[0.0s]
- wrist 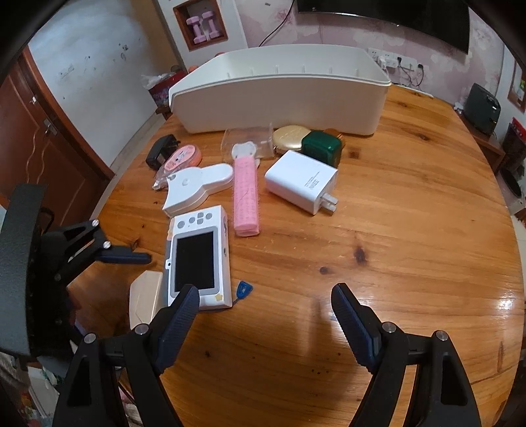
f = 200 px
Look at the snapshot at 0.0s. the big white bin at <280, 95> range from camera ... 19.7 cm
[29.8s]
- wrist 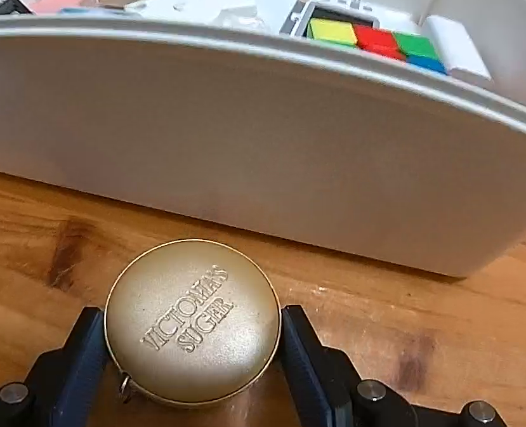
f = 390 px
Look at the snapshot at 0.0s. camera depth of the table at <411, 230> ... 15.5 cm
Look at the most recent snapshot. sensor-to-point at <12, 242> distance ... 13.1 cm
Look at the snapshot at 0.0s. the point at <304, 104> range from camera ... 20.0 cm
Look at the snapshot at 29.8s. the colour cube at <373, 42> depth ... 13.4 cm
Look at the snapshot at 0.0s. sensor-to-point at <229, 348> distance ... 13.7 cm
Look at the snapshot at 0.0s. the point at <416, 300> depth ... 12.6 cm
